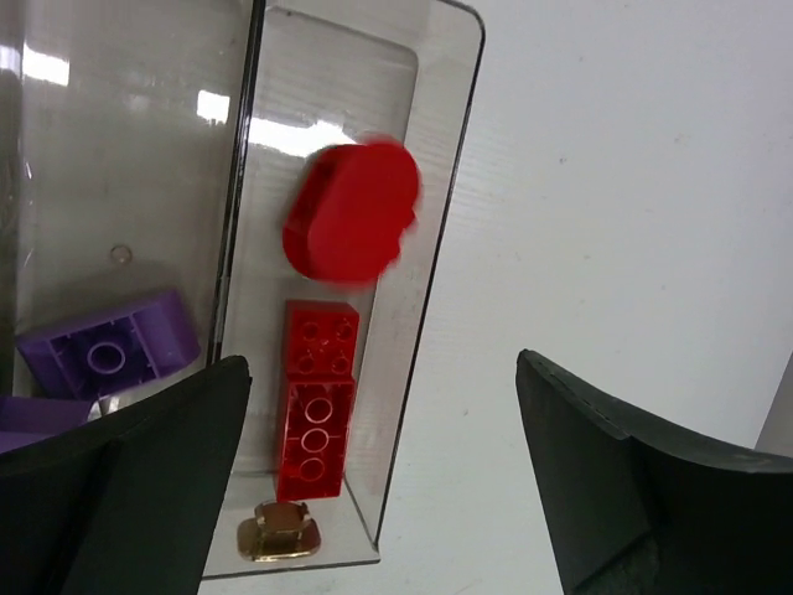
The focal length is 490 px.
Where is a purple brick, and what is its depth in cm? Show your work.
Location: (94, 356)
Opposite edges: (98, 314), (121, 390)
Size in pixels = √((121 − 98)² + (390 − 314)²) = 79 px
Physical size ≈ 3.2 cm
Depth = focal length × physical size ÷ size in pixels = 490 × 3.2 ÷ 79 = 19.8 cm
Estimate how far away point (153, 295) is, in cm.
20.9
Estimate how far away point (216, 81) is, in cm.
20.1
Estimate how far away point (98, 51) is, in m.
0.184
